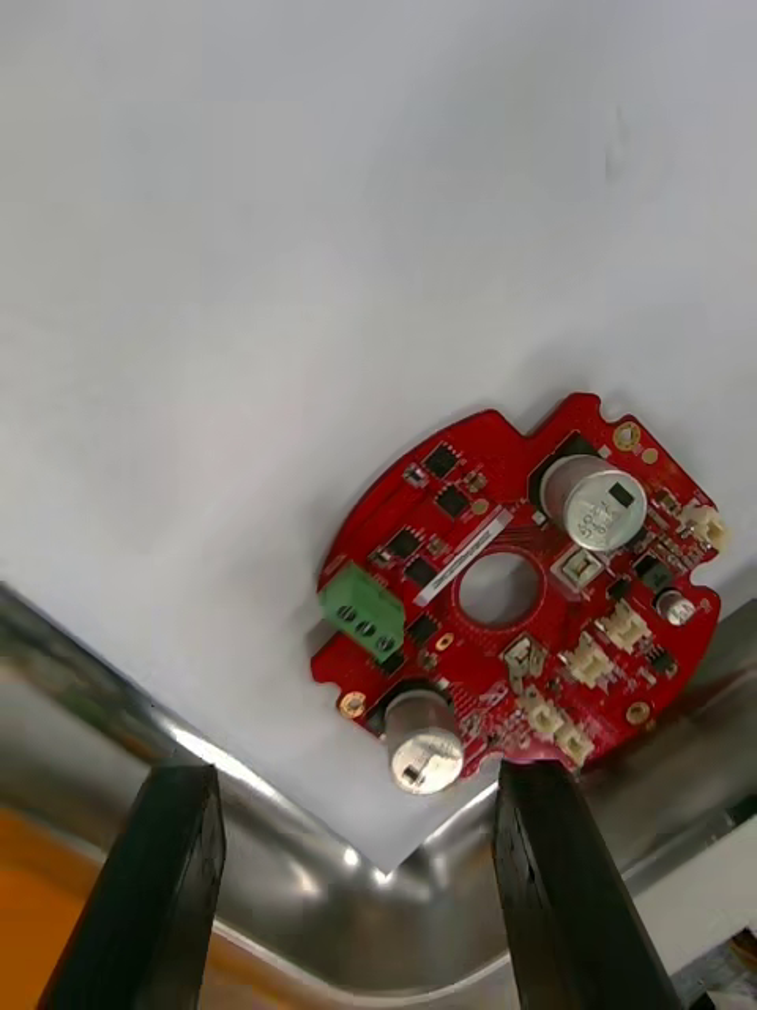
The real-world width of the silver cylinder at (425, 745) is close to 15 mm.
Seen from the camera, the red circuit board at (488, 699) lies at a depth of 144 mm.
